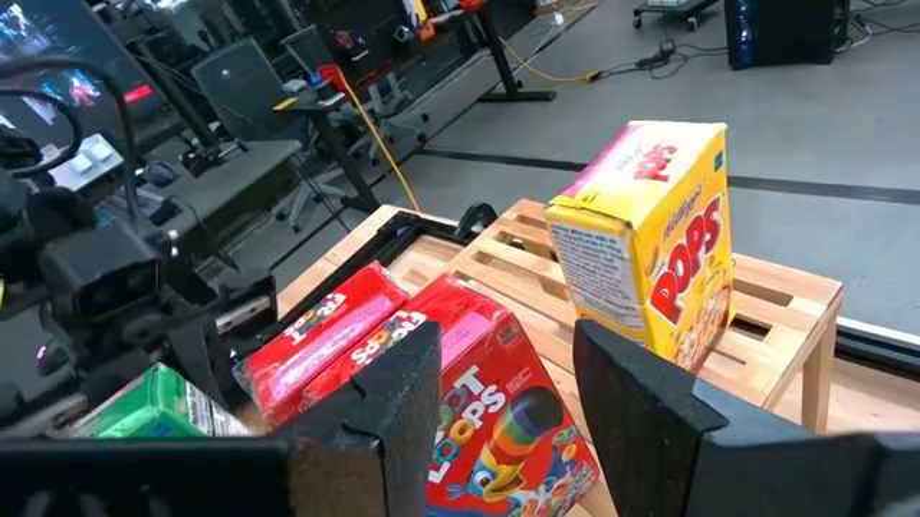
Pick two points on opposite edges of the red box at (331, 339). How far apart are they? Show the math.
True span ≈ 6.7 cm
Endpoints: (256, 400), (398, 287)
Span in pixels = √((398 - 256)² + (400 - 287)²) = 181 px
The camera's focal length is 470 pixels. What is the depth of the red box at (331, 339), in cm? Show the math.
Depth = focal length · true span / span in pixels = 470 · 6.7 / 181 = 17.4 cm
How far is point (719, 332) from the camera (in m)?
0.25
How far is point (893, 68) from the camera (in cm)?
202.9
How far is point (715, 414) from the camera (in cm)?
6.3
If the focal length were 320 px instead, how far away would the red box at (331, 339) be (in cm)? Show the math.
Depth = focal length · true span / span in pixels = 320 · 6.7 / 181 = 11.8 cm
